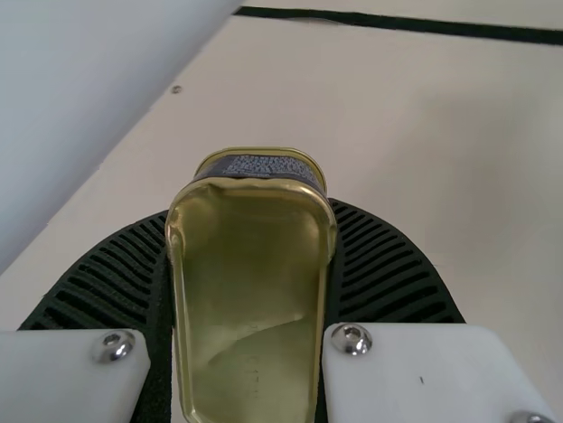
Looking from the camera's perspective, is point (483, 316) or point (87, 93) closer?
point (483, 316)

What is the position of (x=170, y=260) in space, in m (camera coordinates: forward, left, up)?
(0.100, 0.032, -0.014)

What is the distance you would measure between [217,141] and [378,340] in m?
0.361

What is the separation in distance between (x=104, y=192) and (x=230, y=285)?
1.193 feet

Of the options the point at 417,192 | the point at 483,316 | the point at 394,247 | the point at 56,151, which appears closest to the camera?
the point at 394,247

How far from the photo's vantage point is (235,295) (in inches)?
4.12

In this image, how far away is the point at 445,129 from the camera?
325 millimetres

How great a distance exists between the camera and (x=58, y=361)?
63 mm

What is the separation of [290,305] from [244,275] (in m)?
0.017

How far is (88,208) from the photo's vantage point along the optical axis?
404 millimetres

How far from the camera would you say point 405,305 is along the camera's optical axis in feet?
0.275

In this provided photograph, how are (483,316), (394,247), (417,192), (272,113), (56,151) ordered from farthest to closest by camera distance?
1. (56,151)
2. (272,113)
3. (417,192)
4. (483,316)
5. (394,247)

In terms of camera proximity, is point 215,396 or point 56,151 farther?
point 56,151

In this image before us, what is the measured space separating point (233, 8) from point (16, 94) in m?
0.353

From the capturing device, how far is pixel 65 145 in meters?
0.454

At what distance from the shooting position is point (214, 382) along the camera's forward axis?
114mm

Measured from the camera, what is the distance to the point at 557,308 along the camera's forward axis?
0.770 feet

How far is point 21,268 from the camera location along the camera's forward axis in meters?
0.386

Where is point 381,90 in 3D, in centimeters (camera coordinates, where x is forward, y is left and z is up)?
(37.0, -10.6, 12.8)

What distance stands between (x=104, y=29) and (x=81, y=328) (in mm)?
477

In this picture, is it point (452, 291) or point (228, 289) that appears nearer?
point (228, 289)

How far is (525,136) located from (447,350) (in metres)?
0.310

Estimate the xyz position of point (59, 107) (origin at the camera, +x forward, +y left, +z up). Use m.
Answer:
(0.431, 0.277, 0.130)
